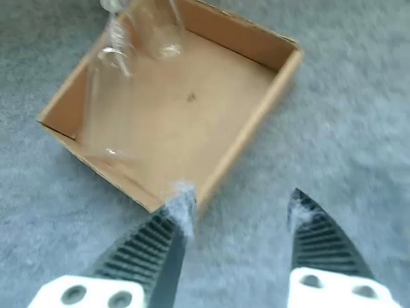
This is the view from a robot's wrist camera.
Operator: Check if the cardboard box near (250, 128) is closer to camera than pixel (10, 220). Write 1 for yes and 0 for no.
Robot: 1
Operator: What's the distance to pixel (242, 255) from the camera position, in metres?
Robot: 0.217 m
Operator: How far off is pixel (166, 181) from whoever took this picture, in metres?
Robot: 0.241 m
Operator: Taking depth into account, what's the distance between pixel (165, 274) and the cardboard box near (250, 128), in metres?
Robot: 0.127 m
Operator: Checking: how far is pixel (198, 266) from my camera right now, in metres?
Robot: 0.221 m
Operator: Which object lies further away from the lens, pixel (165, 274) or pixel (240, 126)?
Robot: pixel (240, 126)
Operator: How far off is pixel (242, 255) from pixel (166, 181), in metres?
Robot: 0.084 m
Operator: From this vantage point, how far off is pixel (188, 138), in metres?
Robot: 0.247 m
